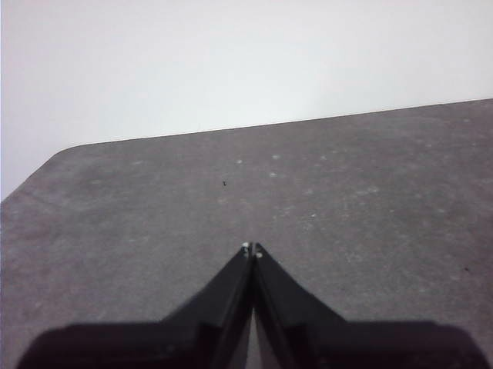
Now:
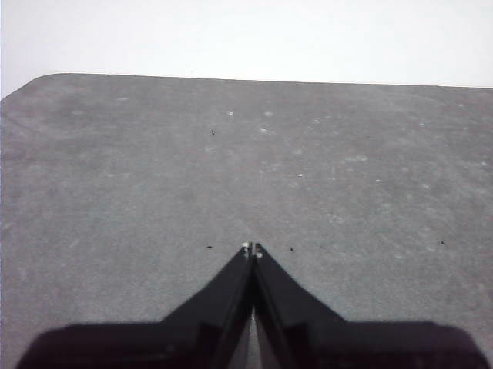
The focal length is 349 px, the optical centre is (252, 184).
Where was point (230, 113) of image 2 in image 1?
[239, 161]
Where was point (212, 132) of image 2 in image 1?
[224, 183]
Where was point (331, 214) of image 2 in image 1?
[349, 252]
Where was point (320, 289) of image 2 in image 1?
hidden
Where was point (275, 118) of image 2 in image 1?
[283, 160]
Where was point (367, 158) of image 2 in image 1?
[378, 189]
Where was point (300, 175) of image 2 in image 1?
[313, 216]
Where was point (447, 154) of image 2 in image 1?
[459, 173]
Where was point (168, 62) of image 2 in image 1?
[176, 121]
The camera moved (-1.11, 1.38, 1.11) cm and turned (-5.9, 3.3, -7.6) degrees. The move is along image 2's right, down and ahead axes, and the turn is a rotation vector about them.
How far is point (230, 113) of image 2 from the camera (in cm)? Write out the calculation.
Match in image 1: (239, 161)
Lens distortion: small
Without the rotation = (239, 161) rotated by (5.9, -3.3, 7.6) degrees = (224, 122)
Parallax in y = 122 - 113 = 9 px, too small to triangulate
Depth by eye ≈ 58.8 cm
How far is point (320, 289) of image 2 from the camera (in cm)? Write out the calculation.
Match in image 1: hidden, so can't triangulate
Depth by eye ≈ 27.8 cm
